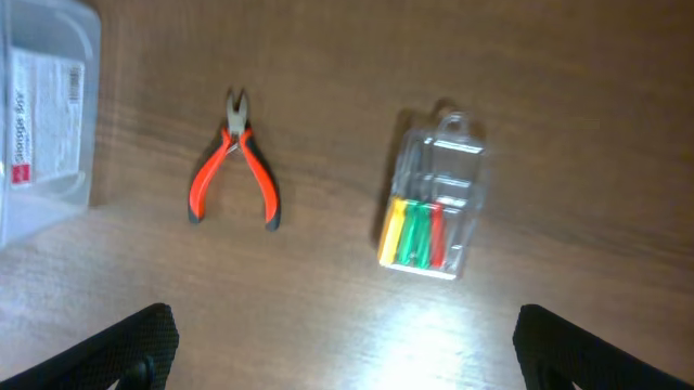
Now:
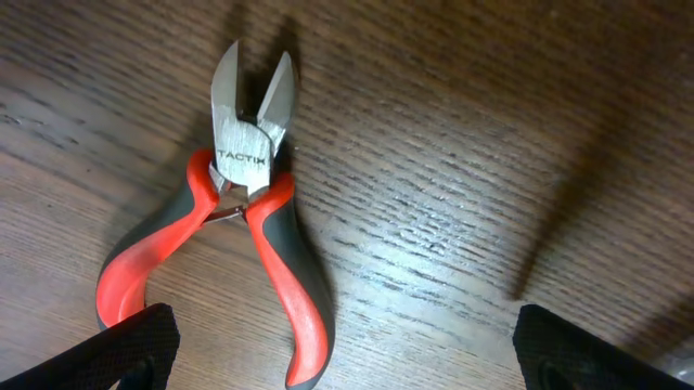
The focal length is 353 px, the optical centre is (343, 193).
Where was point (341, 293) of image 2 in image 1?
[279, 180]
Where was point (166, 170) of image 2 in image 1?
[212, 142]
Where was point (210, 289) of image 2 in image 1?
[230, 194]
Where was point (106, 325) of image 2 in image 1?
[191, 210]
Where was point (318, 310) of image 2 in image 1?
[268, 178]
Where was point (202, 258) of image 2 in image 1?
[226, 178]
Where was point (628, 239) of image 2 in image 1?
[360, 128]
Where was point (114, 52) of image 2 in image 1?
[197, 107]
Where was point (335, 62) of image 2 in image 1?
[257, 96]
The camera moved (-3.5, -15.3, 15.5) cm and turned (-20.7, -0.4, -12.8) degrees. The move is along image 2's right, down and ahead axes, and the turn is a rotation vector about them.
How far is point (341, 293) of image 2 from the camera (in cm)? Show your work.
Match in image 1: (279, 180)
Lens distortion: small
Without the rotation = (279, 180) rotated by (20.7, 0.4, 12.8) degrees = (296, 30)
Shift in y = 30 - 293 = -263 px
Pixels from centre = 30 - 193 = -163 px
Depth = (focal length * move down - pixels from centre * move ahead) / shift = (353 * (-15.3) - (-163) * 15.5) / (-263) = (-5400.9 - (-2526.5)) / (-263) = -2874.4 / (-263) = 10.9 cm
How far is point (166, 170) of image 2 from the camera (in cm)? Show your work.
Match in image 1: (212, 142)
Lens distortion: small
Without the rotation = (212, 142) rotated by (20.7, 0.4, 12.8) degrees = (228, -34)
Shift in y = -34 - 170 = -204 px
Pixels from centre = -34 - 193 = -227 px
Depth = (focal length * move down - pixels from centre * move ahead) / shift = (353 * (-15.3) - (-227) * 15.5) / (-204) = (-5400.9 - (-3518.5)) / (-204) = -1882.4 / (-204) = 9.2 cm
